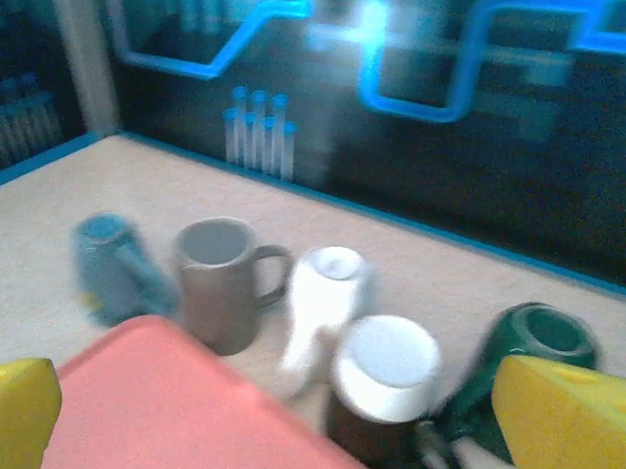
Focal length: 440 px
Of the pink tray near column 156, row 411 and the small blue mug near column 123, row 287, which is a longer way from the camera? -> The small blue mug
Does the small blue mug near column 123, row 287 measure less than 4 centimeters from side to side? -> No
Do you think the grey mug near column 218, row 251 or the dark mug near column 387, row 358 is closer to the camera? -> The dark mug
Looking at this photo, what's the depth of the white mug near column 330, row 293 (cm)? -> 36 centimeters
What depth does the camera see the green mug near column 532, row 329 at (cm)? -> 31 centimeters
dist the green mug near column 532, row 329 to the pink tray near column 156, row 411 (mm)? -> 306 millimeters
